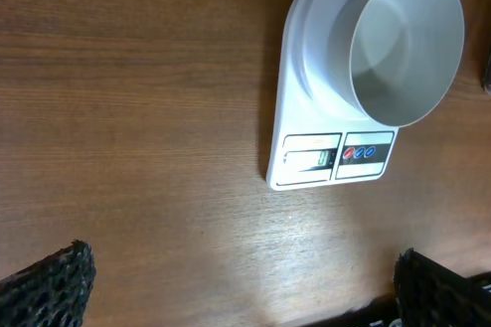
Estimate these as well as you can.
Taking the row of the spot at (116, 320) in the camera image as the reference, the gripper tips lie above it.
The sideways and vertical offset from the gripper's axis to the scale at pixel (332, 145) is 8.5 centimeters right and 6.7 centimeters down.
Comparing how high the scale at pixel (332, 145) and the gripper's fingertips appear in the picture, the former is higher.
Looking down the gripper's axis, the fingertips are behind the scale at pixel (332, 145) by 23.0 centimeters.
